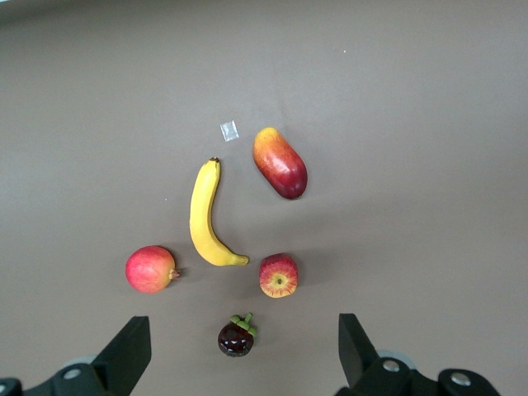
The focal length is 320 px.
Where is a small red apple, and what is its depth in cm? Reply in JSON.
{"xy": [277, 274], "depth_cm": 50.6}
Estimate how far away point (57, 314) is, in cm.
59.1
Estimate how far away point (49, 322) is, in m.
0.593
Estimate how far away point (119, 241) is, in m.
0.570
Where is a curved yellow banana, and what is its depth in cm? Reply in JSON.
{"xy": [211, 249], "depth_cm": 53.4}
